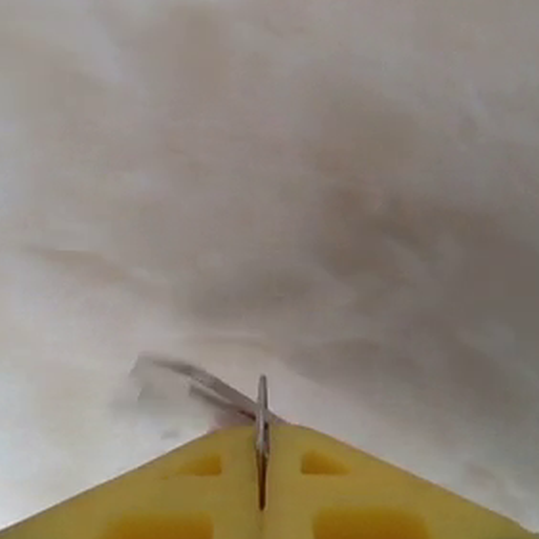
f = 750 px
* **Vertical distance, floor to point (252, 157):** 0 cm
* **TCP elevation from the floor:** 7 cm
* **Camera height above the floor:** 17 cm
